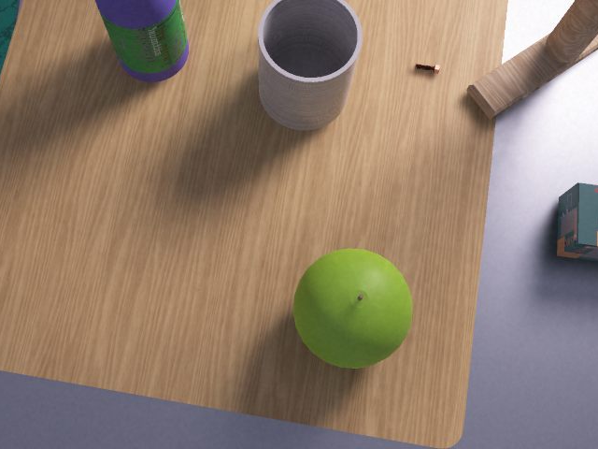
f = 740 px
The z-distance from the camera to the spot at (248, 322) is 516mm.
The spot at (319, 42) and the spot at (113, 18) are 156mm apart.
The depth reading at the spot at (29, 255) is 521mm.
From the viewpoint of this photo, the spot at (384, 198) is 544mm away.
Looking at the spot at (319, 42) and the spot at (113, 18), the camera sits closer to the spot at (113, 18).
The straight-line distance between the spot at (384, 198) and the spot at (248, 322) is 134mm.
